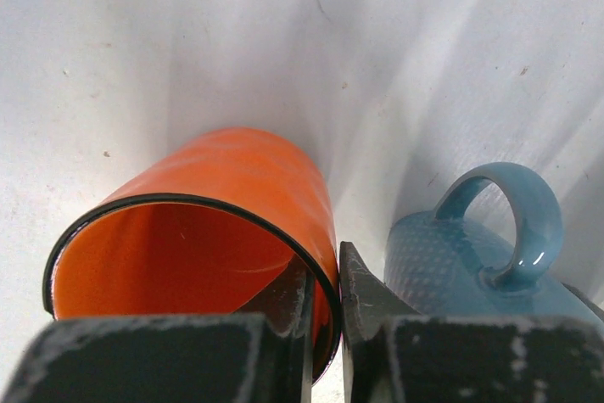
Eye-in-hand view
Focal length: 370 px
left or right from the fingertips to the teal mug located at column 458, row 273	Right.
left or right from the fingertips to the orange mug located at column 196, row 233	Left.
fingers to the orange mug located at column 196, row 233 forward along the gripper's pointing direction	2.0 centimeters.
